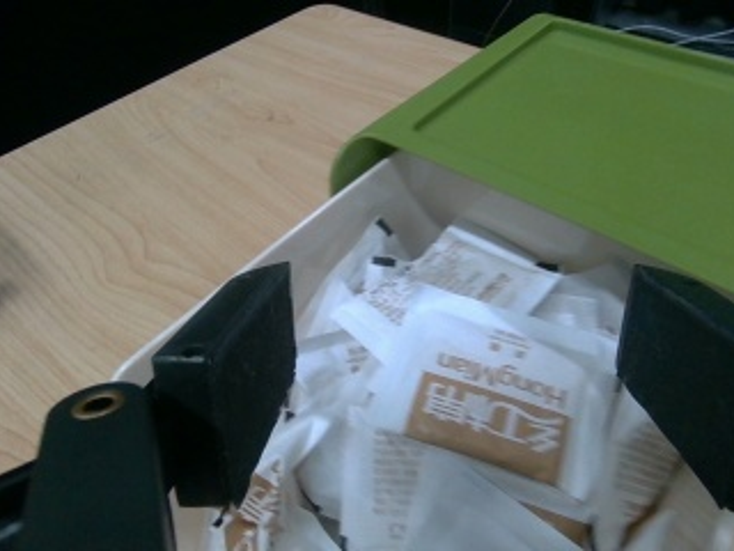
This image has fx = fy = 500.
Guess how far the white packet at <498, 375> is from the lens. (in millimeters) 147
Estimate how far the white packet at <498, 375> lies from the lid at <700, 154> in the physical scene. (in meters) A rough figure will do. 0.10
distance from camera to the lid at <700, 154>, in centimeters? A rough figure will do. 16
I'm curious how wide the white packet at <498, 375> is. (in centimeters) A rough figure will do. 6
